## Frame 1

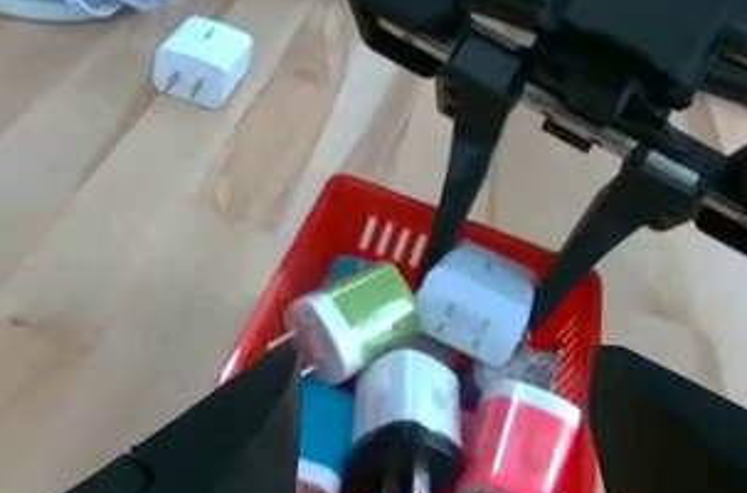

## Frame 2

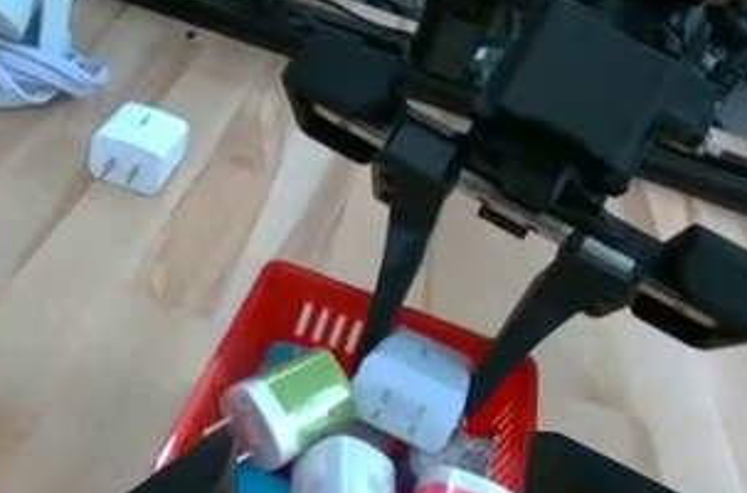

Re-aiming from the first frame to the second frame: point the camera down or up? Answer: Up.
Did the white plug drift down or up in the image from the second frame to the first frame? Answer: Up.
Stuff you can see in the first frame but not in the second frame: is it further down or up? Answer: Down.
